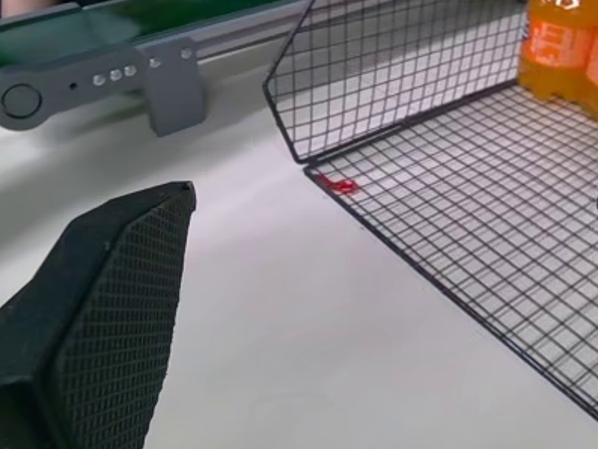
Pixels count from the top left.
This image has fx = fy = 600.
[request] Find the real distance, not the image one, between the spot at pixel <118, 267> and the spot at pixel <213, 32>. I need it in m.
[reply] The vector from the spot at pixel <118, 267> to the spot at pixel <213, 32> has a length of 0.386 m.
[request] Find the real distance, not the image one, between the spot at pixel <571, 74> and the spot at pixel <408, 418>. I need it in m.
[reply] The vector from the spot at pixel <571, 74> to the spot at pixel <408, 418> has a length of 0.309 m.
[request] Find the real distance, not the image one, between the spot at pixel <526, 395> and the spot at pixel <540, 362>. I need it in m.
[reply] The vector from the spot at pixel <526, 395> to the spot at pixel <540, 362> has a length of 0.020 m.
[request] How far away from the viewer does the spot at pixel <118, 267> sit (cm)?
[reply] From where the picture was taken, the spot at pixel <118, 267> is about 7.4 cm away.
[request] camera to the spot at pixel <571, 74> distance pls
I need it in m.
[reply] The spot at pixel <571, 74> appears at a camera distance of 0.432 m.
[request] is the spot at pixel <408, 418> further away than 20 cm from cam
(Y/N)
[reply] Y
